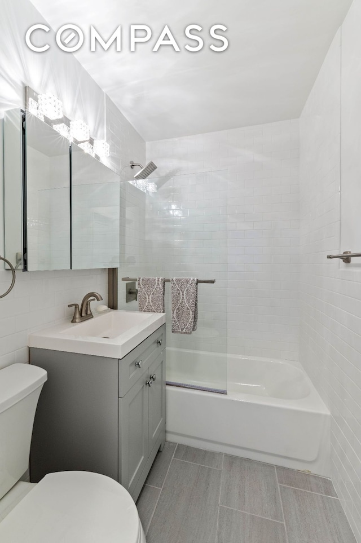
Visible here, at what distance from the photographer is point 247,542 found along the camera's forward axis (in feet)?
3.72

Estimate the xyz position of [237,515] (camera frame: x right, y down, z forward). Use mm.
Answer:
(297, 1267, 1265)

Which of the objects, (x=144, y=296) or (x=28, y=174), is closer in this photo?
(x=28, y=174)

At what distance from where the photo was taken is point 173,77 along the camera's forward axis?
5.77ft

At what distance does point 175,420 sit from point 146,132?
2647mm

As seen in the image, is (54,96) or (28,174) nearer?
(28,174)

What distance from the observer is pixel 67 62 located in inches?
60.6

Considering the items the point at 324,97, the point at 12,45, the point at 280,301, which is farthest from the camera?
the point at 280,301

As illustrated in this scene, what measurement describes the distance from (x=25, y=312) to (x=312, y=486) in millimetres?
1902

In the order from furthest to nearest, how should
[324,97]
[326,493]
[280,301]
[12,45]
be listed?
[280,301] > [324,97] > [326,493] > [12,45]

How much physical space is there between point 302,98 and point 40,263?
2337 millimetres

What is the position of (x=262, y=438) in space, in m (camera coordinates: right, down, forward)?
(0.54, 1.10, 1.60)

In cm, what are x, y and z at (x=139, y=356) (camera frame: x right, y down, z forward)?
(-22, 45, 130)

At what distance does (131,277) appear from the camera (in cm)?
204

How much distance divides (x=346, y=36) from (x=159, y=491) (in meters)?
2.74

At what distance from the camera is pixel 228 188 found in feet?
8.15

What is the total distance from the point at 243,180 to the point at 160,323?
1.70 metres

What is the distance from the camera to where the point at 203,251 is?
6.31ft

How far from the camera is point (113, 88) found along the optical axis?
6.17 ft

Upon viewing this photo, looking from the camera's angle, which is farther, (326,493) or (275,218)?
(275,218)

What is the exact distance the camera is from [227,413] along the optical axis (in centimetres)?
167

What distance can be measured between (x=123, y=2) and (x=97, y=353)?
180cm

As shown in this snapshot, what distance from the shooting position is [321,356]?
5.58ft
